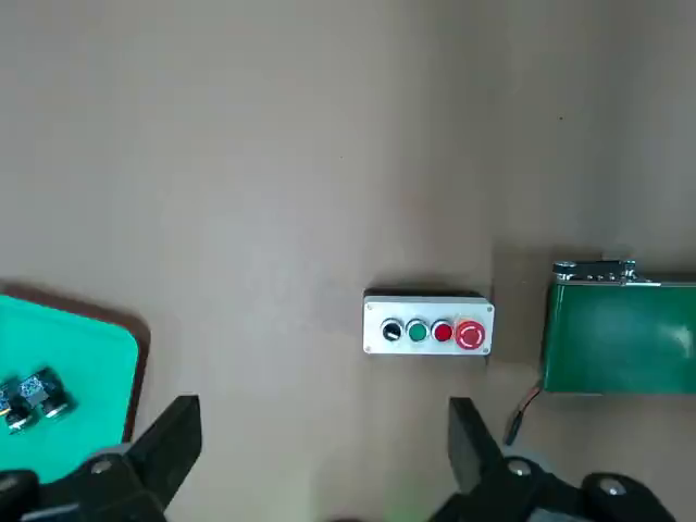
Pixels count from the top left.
Which of these is closer to the viewer: the point at (293, 484) or the point at (161, 25)?
the point at (161, 25)
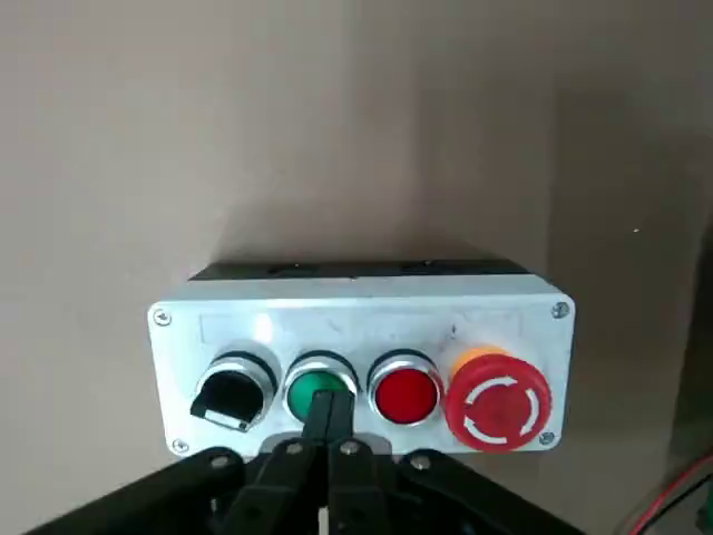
Which of these is closer to the viewer: the point at (167, 388) or the point at (594, 233)?
the point at (167, 388)
